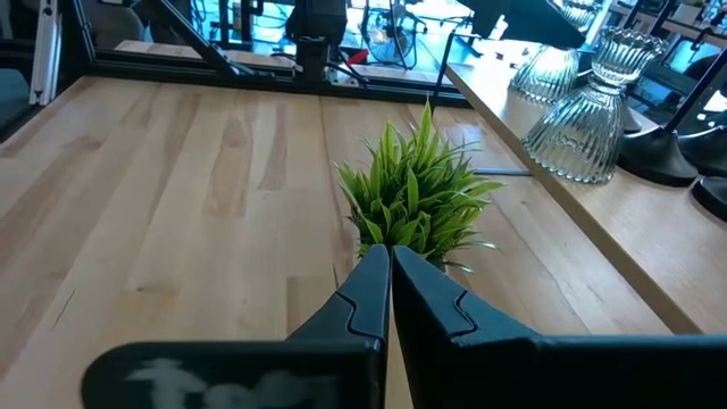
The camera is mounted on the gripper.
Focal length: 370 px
Query: How far does the camera sit from the surface at (66, 120) (cm)? Format: JSON
Result: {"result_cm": 47.5}
Query: The surface at (306, 188) closer than the surface at (164, 328)? Format: JSON
Result: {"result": false}
Query: Tell me whether the surface at (259, 194) is closer to the camera than the surface at (581, 194). Format: JSON
Result: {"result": false}
Query: Figure out whether the surface at (61, 322) or the surface at (325, 27) is nearer the camera. Format: JSON
Result: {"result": "surface at (61, 322)"}
Query: Calculate the distance from the surface at (61, 322) to the surface at (581, 194). Answer in cm. Format: JSON
Result: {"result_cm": 37.8}
